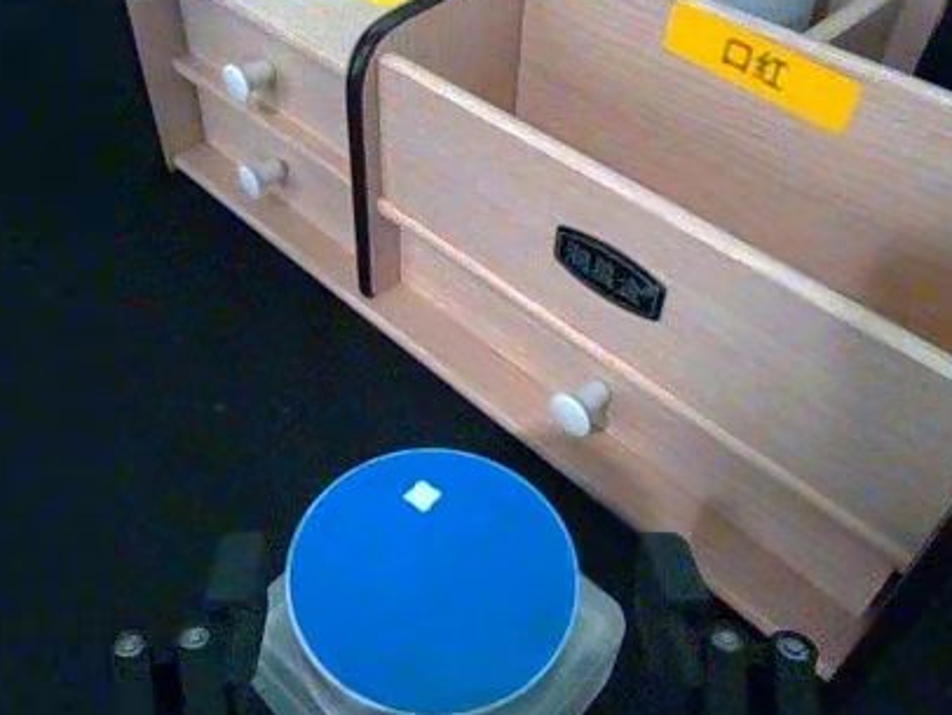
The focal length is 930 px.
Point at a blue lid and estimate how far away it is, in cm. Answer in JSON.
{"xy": [432, 580], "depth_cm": 16.6}
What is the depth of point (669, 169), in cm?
25.5
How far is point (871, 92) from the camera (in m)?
0.20
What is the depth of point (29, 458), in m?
0.26
